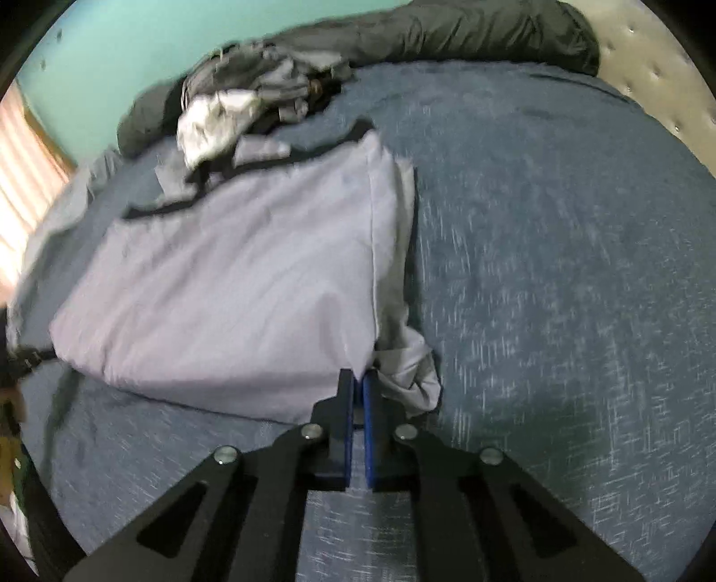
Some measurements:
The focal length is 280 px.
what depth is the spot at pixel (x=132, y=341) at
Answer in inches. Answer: 8.1
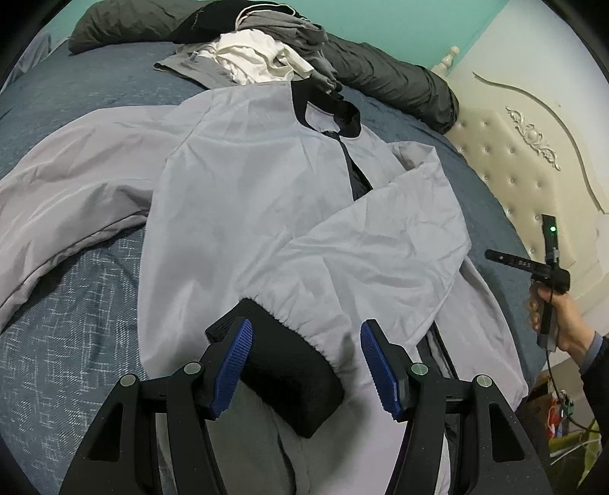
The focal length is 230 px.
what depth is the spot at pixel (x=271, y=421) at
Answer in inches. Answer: 4.4
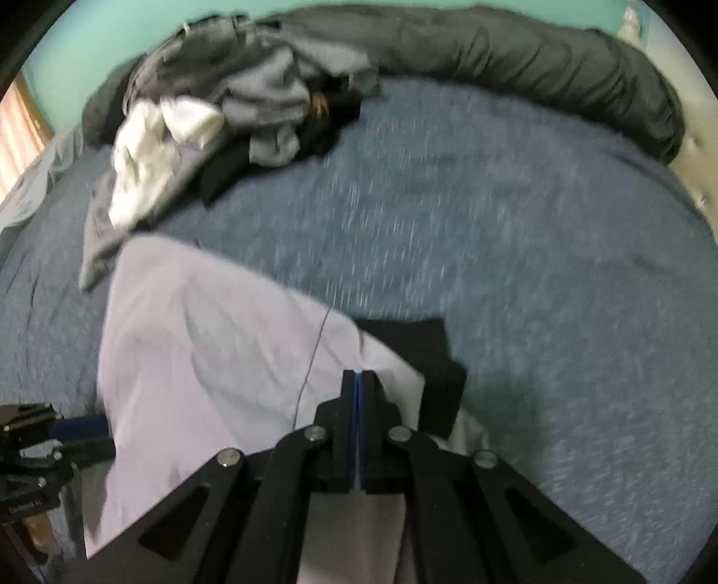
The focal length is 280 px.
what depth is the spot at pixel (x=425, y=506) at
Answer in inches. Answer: 1.9
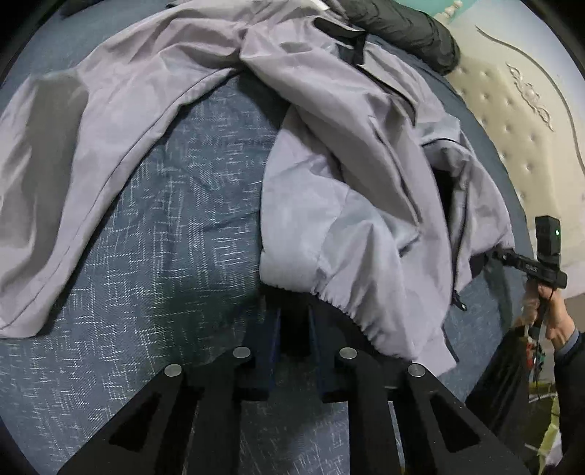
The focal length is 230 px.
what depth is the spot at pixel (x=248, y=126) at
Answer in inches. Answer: 7.4
